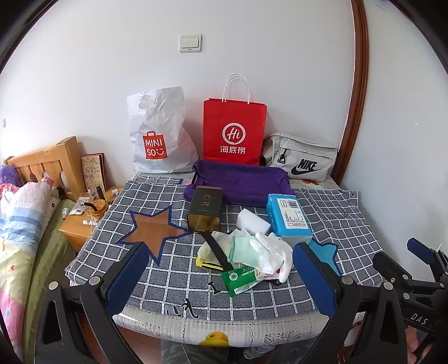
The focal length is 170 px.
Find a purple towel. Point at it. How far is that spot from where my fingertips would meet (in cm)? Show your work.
Where the fingertips would meet: at (221, 239), depth ≈ 13.1 cm
Purple towel: at (246, 185), depth ≈ 61.4 cm
Ahead = object depth - fingertip depth = 61.4 - 13.1 = 48.3 cm
Right of the fingertips ≈ 9.0 cm
Down from the fingertips ≈ -6.9 cm
Total distance = sqrt(ahead^2 + right^2 + down^2) = sqrt(48.3^2 + 9.0^2 + (-6.9)^2) = 49.6 cm
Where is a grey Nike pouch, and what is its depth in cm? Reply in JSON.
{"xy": [307, 158], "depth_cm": 63.7}
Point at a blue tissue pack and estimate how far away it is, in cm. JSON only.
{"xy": [285, 212], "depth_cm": 42.1}
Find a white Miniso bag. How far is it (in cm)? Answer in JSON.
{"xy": [164, 148], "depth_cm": 54.7}
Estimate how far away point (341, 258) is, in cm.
35.8
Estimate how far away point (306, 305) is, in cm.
27.1
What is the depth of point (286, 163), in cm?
65.5
